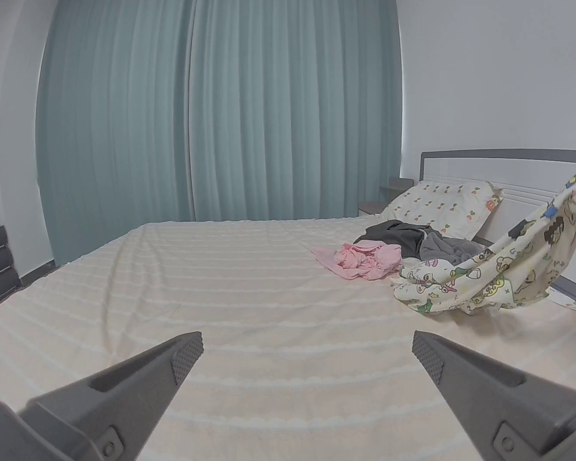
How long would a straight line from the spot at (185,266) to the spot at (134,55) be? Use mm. 1782 mm.
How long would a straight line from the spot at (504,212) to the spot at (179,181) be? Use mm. 1971 mm.
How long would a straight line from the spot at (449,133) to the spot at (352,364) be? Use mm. 1376 mm.
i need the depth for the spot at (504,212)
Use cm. 70.4 cm.
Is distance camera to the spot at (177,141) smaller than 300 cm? Yes.
